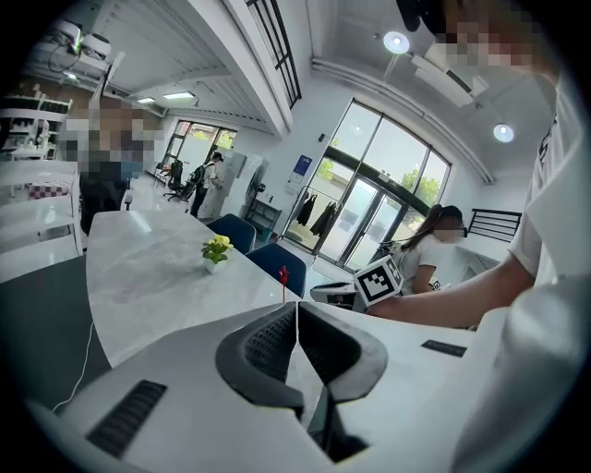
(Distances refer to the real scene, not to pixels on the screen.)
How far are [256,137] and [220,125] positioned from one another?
5.697 ft

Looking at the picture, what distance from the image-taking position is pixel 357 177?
355.9 centimetres

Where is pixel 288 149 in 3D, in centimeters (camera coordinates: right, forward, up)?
(-19.0, 342.6, 232.0)

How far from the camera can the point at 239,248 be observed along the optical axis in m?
0.933

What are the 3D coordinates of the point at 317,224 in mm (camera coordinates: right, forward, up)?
(526, 3360, 264)

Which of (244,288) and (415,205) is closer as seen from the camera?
(244,288)

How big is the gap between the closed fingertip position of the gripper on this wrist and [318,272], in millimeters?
3237

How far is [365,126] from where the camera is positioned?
324.7cm

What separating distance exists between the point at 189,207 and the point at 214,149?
88.13 inches

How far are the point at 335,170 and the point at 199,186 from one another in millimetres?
3583

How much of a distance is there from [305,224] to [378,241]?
7.445 feet

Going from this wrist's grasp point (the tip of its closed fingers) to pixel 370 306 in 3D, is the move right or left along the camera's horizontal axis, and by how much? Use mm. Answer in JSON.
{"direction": "right", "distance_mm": 146}

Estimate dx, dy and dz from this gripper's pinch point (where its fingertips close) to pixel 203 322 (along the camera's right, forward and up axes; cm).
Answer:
(-28.5, 22.4, -21.2)

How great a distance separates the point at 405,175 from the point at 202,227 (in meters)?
4.913

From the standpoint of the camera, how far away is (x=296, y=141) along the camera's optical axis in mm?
3362

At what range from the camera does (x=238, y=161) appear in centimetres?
324.3

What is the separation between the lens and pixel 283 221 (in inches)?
147.40

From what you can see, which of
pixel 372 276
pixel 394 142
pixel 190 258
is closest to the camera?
pixel 372 276

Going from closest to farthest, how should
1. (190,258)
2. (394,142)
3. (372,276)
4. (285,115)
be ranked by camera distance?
1. (372,276)
2. (190,258)
3. (285,115)
4. (394,142)

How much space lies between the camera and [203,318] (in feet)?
1.141

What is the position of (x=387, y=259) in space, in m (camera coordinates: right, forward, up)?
(0.184, 0.248, -0.049)

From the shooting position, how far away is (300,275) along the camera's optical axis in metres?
0.853

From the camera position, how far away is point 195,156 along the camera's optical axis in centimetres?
399.3

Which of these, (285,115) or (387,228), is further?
(387,228)

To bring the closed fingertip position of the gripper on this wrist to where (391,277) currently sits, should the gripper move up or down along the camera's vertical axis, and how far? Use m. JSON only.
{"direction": "down", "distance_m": 0.027}

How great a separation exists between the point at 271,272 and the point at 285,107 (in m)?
3.456

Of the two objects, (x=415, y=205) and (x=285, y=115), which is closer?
(x=285, y=115)
